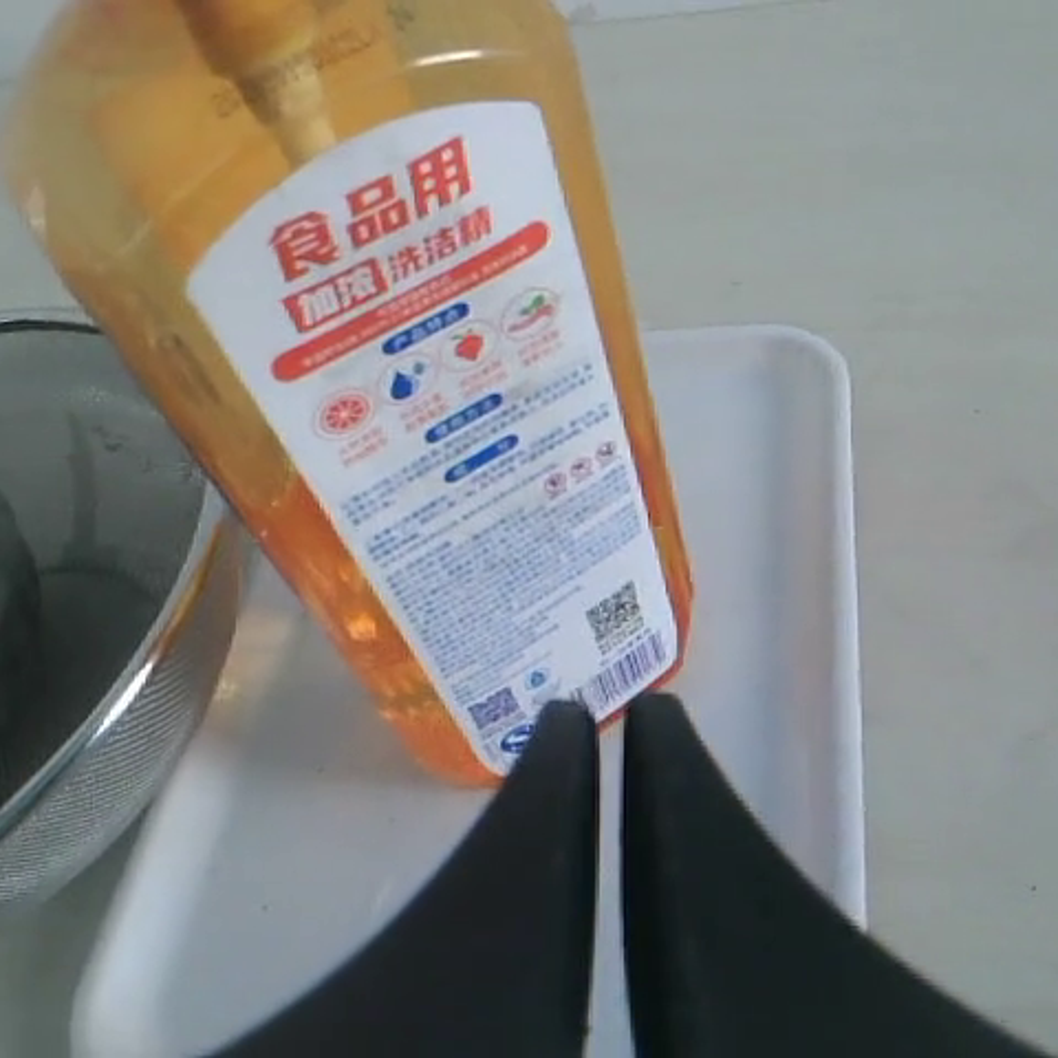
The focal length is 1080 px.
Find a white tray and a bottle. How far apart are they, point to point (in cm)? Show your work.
White tray: at (296, 827), depth ≈ 30.5 cm
Bottle: at (320, 210), depth ≈ 16.2 cm
Gap in the image plane ≈ 14.4 cm
Depth gap = 30.5 - 16.2 = 14.3 cm
Total distance = sqrt(gap in the image plane^2 + depth gap^2) = sqrt(14.4^2 + 14.3^2) = 20.3 cm
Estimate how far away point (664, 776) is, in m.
0.096
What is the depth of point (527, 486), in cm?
22.4
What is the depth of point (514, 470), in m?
0.220
